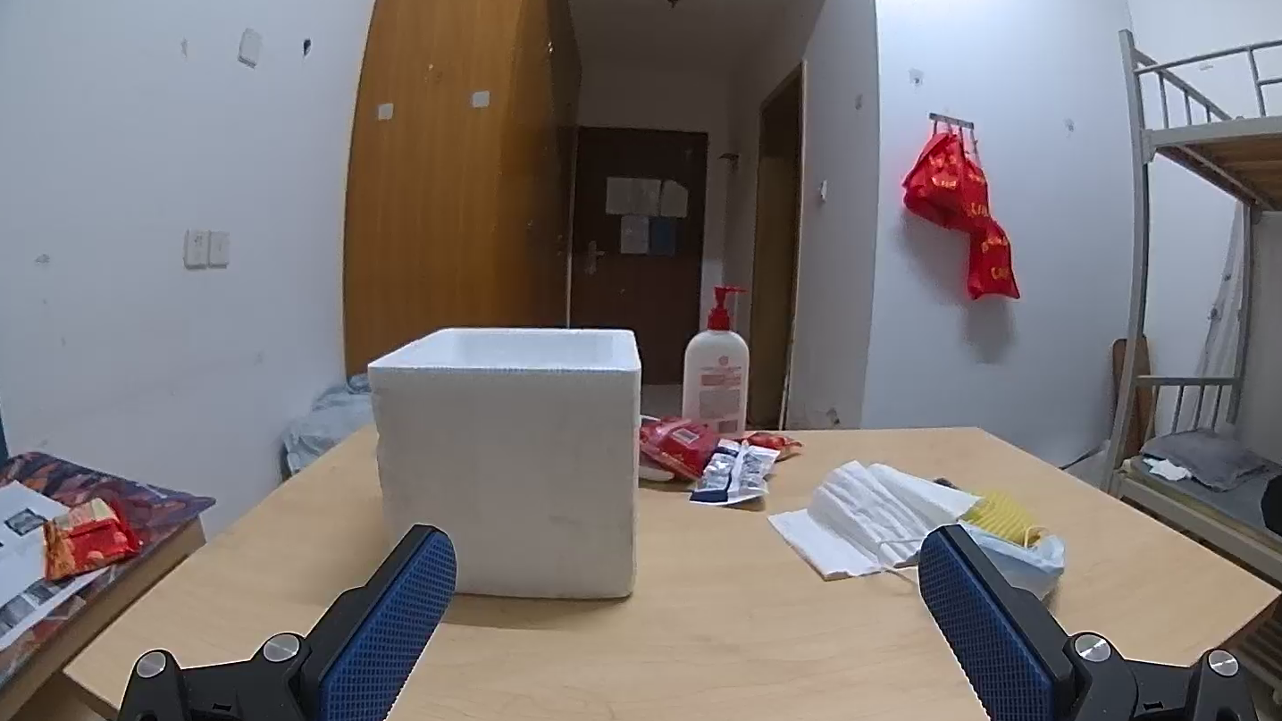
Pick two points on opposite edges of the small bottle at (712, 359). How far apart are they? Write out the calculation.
Physical span ≈ 7.8 cm
Opposite edges: (685, 358), (748, 362)
Span in pixels = √((748 - 685)² + (362 - 358)²) = 63 px
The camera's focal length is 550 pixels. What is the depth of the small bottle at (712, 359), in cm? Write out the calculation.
Depth = focal length × physical span / span in pixels = 550 × 7.8 / 63 = 68.1 cm
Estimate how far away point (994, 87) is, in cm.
171.0
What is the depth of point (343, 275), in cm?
166.5
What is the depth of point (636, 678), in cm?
27.5
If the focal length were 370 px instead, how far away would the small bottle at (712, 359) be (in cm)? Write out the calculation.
Depth = focal length × physical span / span in pixels = 370 × 7.8 / 63 = 45.8 cm
